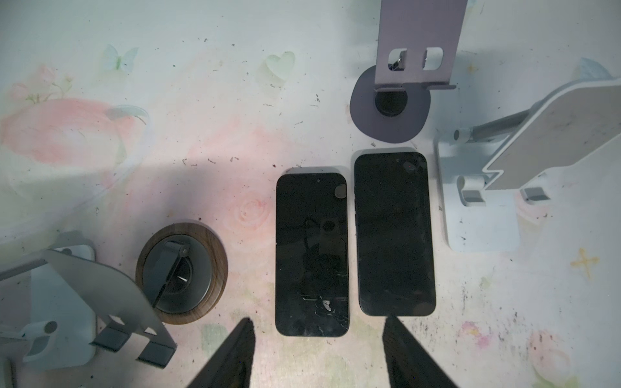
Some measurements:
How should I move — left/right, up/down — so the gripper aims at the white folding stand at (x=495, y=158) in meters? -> Correction is 0.12 m right and 0.05 m up.
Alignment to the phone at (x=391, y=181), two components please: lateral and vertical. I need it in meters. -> The move is 0.08 m right and 0.01 m up.
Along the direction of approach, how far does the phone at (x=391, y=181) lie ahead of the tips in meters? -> 0.15 m from the fingertips.
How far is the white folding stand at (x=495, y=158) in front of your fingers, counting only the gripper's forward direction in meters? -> Approx. 0.08 m.
